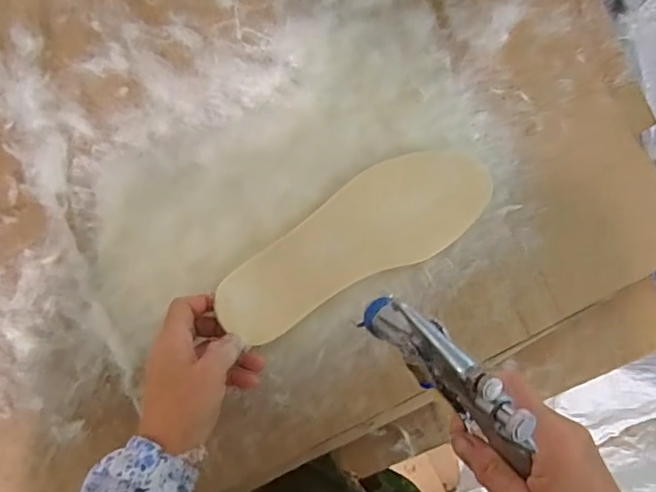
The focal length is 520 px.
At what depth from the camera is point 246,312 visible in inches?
16.74

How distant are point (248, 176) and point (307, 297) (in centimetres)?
11.6

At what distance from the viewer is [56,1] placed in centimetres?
46.6

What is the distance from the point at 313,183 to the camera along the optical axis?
464mm

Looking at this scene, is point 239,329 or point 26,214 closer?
point 239,329

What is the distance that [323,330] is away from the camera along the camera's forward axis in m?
0.450

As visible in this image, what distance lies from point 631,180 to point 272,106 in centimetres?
35.4

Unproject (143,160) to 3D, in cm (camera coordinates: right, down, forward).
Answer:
(-16.2, -7.5, 46.2)

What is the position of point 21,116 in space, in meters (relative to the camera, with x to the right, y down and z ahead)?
(-0.245, -0.104, 0.427)

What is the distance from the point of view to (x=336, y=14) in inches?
19.50

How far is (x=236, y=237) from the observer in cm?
44.8

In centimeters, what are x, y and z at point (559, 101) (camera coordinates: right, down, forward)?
(23.7, -14.9, 52.2)

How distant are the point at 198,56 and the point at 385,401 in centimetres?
34.2

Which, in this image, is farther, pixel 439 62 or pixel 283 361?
pixel 439 62

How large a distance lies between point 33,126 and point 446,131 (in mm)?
357

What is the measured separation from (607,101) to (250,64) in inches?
14.34

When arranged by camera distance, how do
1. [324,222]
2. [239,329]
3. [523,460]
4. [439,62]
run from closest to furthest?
[523,460] → [239,329] → [324,222] → [439,62]

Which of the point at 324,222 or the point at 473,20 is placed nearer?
the point at 324,222

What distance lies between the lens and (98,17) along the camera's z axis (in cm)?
44.5

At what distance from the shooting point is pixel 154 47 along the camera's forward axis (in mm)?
458

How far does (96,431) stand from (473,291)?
13.69 inches

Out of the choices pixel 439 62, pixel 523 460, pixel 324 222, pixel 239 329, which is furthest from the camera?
pixel 439 62

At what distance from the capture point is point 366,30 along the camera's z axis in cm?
50.5
